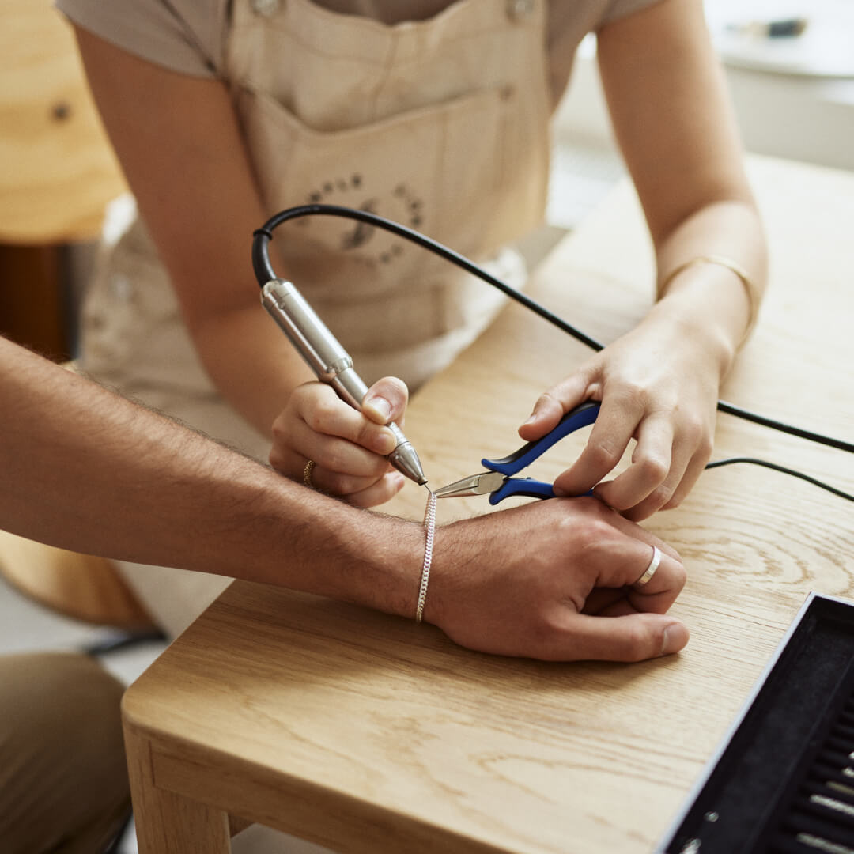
How much jaw opening does the metal pen-shaped tool require?
Answer: approximately 2.0 centimeters
Can the hand, opened 2 centimeters, get around the gold bangle seen at [728, 266]? Answer yes or no.
Answer: no
I want the one farther from the camera, the metal pen-shaped tool or the gold bangle seen at [728, 266].
Answer: the gold bangle
